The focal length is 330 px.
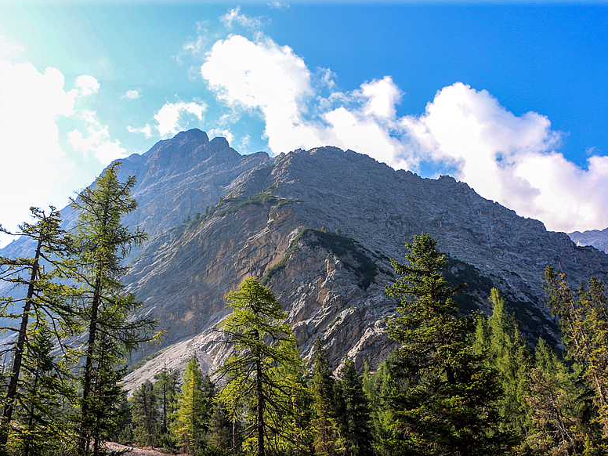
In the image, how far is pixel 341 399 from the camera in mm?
28495

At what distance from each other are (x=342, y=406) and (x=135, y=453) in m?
17.7

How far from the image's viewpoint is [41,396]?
9.58 meters

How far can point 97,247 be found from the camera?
13369 mm

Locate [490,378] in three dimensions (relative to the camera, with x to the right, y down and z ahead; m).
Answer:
(6.65, 5.38, 12.00)

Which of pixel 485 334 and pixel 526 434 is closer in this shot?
pixel 526 434

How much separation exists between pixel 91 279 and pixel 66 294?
67.5 inches

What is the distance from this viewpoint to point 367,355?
66551mm

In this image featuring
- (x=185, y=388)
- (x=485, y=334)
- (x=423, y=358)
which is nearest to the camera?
(x=423, y=358)

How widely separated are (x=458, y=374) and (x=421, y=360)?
1400 millimetres

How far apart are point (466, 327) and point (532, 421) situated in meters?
25.0

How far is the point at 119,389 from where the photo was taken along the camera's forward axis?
562 inches

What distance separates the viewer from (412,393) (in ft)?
43.9

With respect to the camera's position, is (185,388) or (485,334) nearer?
(185,388)

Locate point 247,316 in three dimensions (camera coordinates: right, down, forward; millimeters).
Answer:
(-2441, 3798, 14035)

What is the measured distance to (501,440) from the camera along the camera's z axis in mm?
11669

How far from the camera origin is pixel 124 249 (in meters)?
14.2

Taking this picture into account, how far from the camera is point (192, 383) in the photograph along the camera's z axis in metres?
36.1

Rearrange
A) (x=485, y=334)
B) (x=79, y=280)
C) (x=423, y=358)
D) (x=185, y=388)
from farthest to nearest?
(x=485, y=334) > (x=185, y=388) > (x=423, y=358) > (x=79, y=280)

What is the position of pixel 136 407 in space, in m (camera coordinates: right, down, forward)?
(-23.48, 25.04, 44.91)

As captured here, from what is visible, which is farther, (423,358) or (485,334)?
(485,334)

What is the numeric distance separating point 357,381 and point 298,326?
52.7 meters

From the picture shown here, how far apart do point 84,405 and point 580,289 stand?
4310cm
